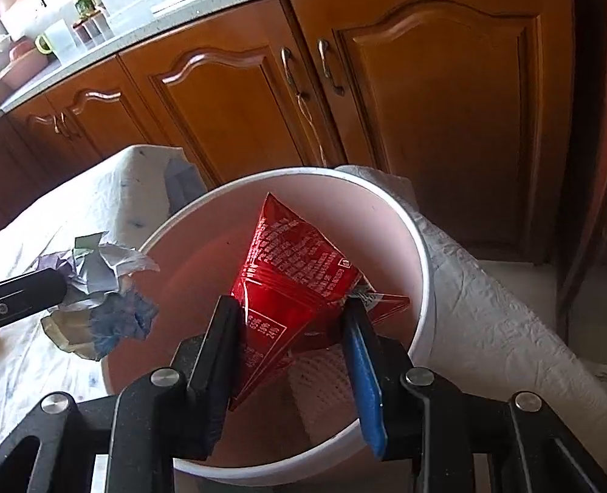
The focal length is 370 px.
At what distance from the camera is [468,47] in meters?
0.472

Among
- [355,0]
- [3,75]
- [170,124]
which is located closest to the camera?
[355,0]

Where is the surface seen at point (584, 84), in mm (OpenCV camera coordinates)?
(485, -256, 458)

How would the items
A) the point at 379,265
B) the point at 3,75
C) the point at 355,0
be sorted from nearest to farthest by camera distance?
the point at 379,265 < the point at 355,0 < the point at 3,75

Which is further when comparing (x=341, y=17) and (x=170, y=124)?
(x=170, y=124)

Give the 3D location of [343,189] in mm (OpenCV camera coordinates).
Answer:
(26, -37, 242)

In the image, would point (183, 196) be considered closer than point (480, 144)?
Yes

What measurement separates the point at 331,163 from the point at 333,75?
0.209 m

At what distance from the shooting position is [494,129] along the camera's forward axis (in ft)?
1.871

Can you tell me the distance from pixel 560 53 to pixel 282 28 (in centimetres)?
45.8

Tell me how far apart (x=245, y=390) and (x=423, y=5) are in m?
0.554

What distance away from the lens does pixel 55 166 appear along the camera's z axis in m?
1.254

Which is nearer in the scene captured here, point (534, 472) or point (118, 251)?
point (534, 472)

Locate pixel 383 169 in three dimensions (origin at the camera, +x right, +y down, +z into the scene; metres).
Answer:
(0.164, -0.156, 0.746)

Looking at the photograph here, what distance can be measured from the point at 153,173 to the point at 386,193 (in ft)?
1.067

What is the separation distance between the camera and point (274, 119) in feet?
2.397

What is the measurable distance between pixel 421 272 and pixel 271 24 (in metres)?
0.547

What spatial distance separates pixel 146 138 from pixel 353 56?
0.630 m

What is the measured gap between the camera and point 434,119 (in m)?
0.606

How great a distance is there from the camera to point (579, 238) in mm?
608

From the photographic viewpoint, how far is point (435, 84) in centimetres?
54.8

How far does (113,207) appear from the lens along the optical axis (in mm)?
346

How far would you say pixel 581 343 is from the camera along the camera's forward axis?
61.0 centimetres
